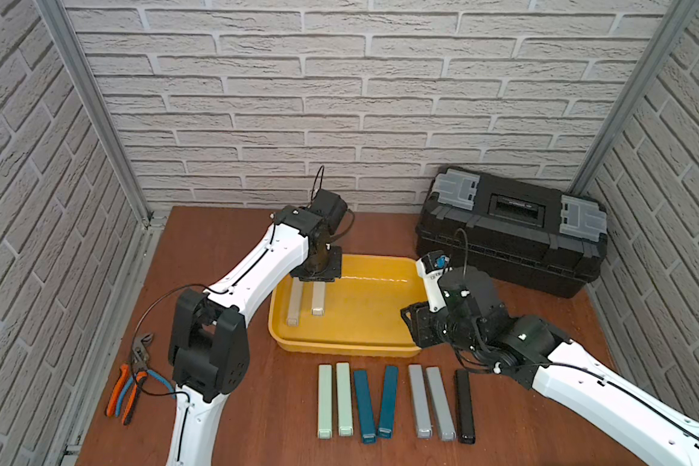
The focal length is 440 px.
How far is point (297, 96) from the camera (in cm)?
99.7
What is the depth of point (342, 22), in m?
0.869
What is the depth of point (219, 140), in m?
1.091
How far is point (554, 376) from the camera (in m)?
0.503
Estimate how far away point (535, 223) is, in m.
0.979
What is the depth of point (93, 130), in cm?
101.0
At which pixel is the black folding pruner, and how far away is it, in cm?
(462, 378), 90.1 cm
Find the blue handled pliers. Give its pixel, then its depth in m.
(139, 353), 0.946 m
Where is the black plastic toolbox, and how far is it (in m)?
(514, 232), 0.976 m
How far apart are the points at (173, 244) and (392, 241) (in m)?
0.592
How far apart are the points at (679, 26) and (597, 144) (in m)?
0.280
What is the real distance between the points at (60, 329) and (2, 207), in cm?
28.3
